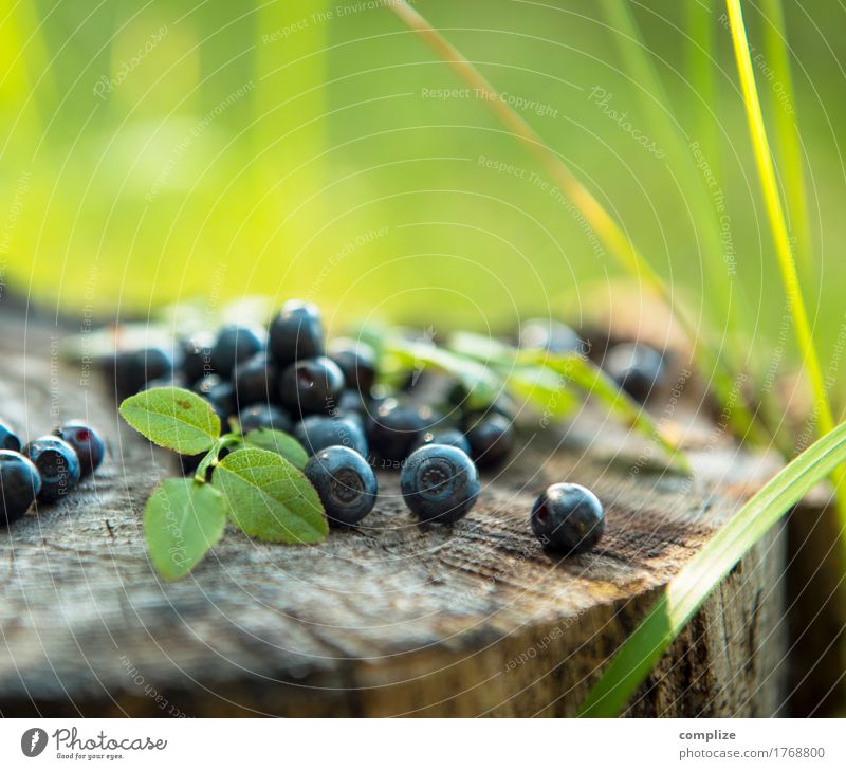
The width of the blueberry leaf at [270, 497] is 0.009m.
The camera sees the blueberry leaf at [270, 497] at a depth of 0.133m.
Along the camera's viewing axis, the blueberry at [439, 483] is 0.140m out.
